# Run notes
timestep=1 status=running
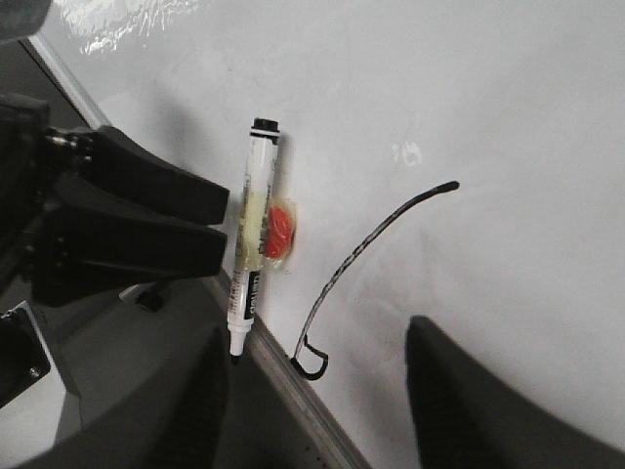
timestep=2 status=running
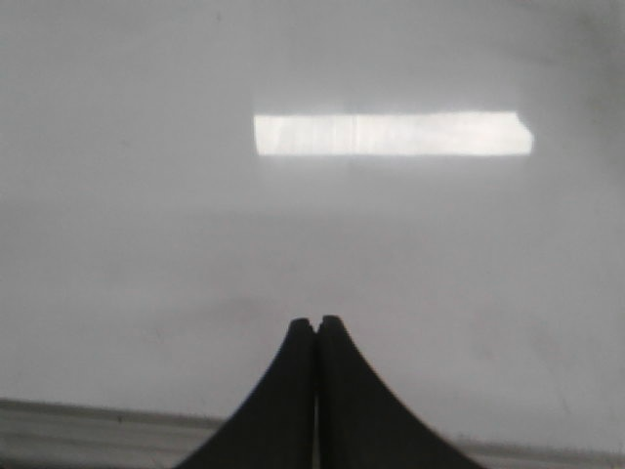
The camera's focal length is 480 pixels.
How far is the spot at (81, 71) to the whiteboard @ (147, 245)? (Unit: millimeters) Around 79 mm.
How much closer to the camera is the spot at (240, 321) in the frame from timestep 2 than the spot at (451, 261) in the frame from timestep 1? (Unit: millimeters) 43 mm.
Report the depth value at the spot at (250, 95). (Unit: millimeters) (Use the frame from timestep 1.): Around 296 mm.
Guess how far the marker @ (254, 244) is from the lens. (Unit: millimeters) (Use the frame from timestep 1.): Around 262 mm.
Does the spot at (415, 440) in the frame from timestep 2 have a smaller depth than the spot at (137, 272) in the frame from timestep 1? Yep.
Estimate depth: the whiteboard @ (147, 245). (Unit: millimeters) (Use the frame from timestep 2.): Around 169 mm.
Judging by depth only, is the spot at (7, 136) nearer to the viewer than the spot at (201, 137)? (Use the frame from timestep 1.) Yep.
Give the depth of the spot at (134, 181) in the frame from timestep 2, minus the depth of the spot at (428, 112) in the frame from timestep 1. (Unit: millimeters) -40 mm.
